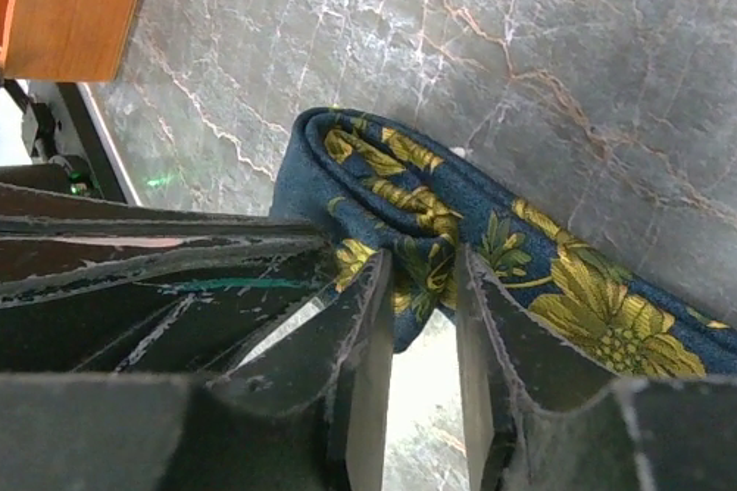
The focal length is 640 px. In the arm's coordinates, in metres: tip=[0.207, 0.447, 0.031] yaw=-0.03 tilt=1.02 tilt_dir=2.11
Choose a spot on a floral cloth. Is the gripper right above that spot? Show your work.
Floral cloth: pixel (375, 183)
Going straight down, the gripper lands at: (424, 264)
Gap right in the image ≈ -0.017 m
Gap up in the image ≈ 0.019 m
Image right, in the arm's axes = (cos(yaw), sin(yaw)) = (cos(-0.03), sin(-0.03)) = (1.000, -0.030)
Image up, in the arm's axes = (-sin(yaw), cos(yaw)) = (0.030, 1.000)
Move = gap right × image right + gap up × image up = -0.017 × (1.000, -0.030) + 0.019 × (0.030, 1.000) = (-0.016, 0.020) m
Target = tip + move = (0.207, 0.447) + (-0.016, 0.020) = (0.191, 0.467) m
Distance to move = √((-0.016)² + 0.020²) = 0.026 m
Lined up (within 0.02 m)? 0.026 ≥ 0.02, so no
